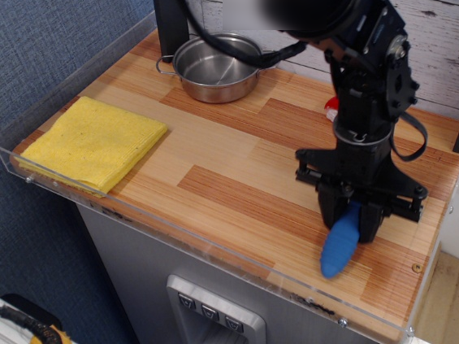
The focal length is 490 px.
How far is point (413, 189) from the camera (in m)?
0.355
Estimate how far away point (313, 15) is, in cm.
22.2
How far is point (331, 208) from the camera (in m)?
0.393
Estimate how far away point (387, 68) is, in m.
0.289
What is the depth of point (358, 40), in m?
0.267
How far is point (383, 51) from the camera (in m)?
0.278
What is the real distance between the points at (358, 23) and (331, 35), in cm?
3.2
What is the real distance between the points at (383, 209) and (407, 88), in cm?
9.5
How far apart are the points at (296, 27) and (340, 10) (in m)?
0.025
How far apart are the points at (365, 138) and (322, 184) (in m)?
0.068
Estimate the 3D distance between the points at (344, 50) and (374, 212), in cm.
15.2
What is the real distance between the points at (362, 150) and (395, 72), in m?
0.068
